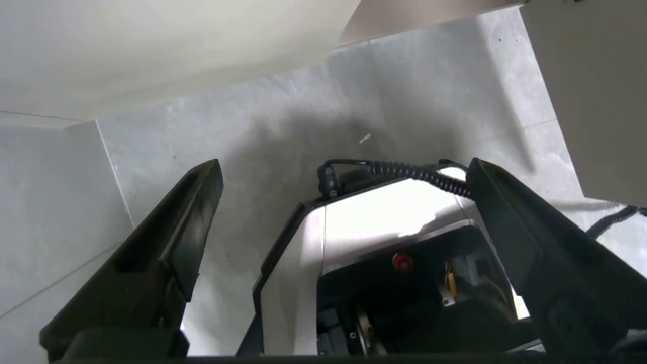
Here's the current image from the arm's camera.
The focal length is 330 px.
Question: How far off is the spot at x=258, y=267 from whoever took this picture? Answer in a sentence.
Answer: The spot at x=258, y=267 is at a depth of 26.9 inches.

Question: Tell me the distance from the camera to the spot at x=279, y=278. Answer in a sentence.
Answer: The camera sees the spot at x=279, y=278 at a depth of 18.2 inches.

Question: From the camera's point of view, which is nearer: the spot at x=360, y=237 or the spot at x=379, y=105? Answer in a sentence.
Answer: The spot at x=360, y=237 and the spot at x=379, y=105 differ in depth, and the closer of them is the spot at x=360, y=237.

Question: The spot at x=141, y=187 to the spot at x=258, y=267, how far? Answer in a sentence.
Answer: The real-world distance between the spot at x=141, y=187 and the spot at x=258, y=267 is approximately 10.9 inches.

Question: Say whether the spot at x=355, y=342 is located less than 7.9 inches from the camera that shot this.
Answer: nope

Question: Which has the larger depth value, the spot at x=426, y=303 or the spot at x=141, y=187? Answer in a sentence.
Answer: Of the two, the spot at x=426, y=303 and the spot at x=141, y=187, the farther is the spot at x=141, y=187.

